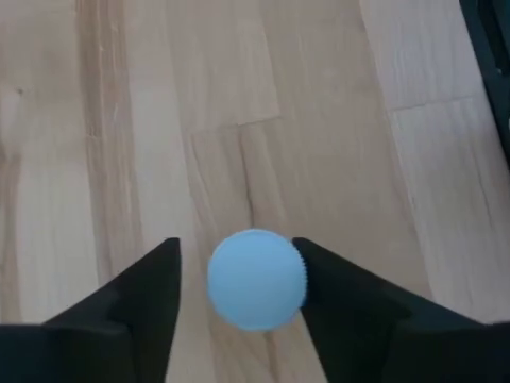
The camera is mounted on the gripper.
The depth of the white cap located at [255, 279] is 8.4 centimetres.
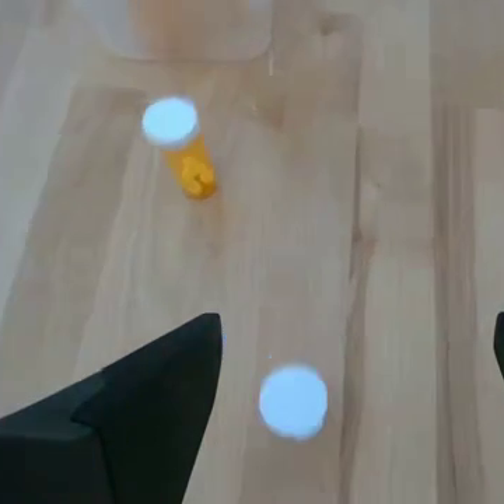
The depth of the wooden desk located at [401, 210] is 26.4 centimetres.
